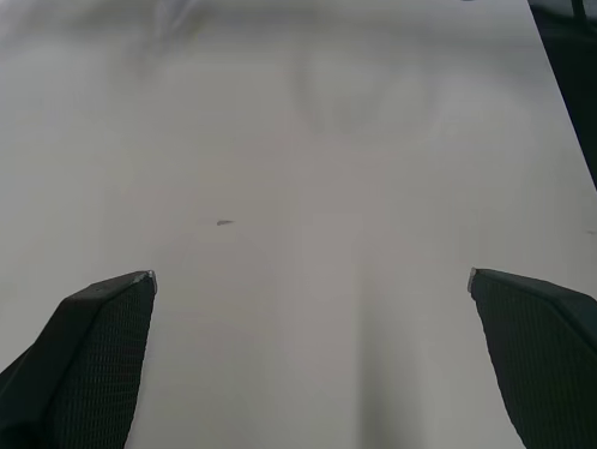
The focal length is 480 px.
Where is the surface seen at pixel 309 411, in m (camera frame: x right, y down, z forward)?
(0.003, 0.057, 0.141)

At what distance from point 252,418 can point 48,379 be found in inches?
3.42

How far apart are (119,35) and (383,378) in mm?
254

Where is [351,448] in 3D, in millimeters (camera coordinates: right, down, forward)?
(16, 66, 136)

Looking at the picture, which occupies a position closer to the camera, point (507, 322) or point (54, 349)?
point (54, 349)

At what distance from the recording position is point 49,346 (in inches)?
2.54

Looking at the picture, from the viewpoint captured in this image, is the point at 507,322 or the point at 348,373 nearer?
the point at 507,322

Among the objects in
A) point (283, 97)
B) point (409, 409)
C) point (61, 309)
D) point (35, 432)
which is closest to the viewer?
point (35, 432)

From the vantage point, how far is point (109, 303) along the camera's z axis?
0.07m

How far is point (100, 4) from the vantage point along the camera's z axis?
309 millimetres

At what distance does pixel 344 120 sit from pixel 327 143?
0.071ft

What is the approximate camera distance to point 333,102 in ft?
0.85

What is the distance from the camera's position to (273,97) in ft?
0.84

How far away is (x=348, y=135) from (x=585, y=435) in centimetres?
19.2

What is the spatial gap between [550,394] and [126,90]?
24.5 cm

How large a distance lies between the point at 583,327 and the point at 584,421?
0.044 ft

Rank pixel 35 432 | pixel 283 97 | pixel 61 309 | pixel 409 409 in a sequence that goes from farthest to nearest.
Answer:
pixel 283 97 > pixel 409 409 > pixel 61 309 > pixel 35 432

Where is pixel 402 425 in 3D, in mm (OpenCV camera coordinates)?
(32, 61, 142)

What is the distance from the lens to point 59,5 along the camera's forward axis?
30.6cm

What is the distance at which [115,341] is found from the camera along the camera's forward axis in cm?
7.6

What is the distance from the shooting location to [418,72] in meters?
0.29

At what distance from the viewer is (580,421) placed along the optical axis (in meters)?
0.07

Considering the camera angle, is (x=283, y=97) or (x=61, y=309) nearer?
(x=61, y=309)
